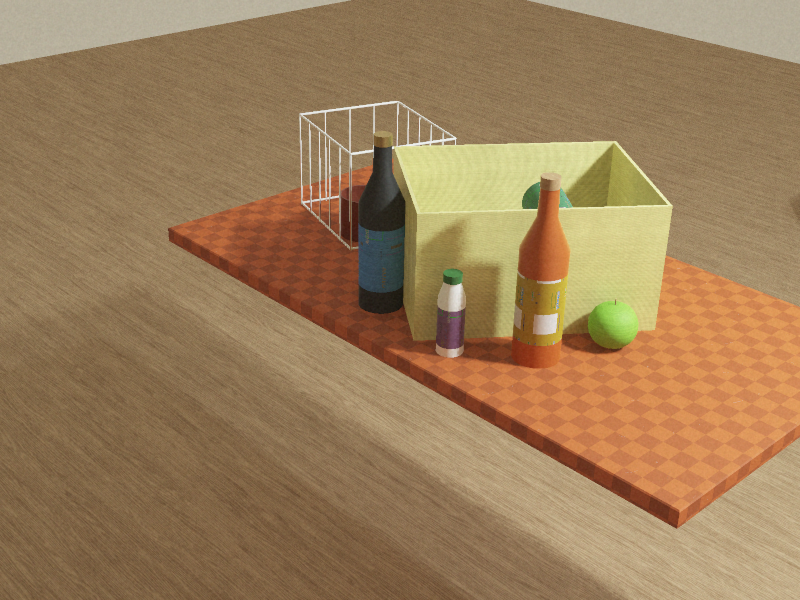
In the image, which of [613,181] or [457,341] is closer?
[457,341]

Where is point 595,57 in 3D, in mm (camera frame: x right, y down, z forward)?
(1088, -1350, 6224)

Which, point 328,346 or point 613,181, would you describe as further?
point 328,346

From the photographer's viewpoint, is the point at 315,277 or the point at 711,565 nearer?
the point at 315,277

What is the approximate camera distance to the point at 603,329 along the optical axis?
5.712 feet

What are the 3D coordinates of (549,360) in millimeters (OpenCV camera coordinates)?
(230, 93, 1718)

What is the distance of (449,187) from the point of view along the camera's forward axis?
6.543ft

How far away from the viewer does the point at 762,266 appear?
12.665ft

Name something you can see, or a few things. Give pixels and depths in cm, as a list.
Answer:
- bottle (451, 315): 171.0 cm

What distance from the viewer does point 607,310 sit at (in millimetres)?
1747

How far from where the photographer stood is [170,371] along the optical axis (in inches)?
124.72

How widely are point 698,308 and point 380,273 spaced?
549mm

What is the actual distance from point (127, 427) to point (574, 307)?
152.8cm

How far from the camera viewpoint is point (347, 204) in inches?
82.54

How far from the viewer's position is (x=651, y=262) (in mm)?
1777

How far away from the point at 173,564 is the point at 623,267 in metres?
1.256

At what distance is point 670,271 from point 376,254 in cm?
57.3

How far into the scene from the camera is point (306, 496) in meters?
2.673
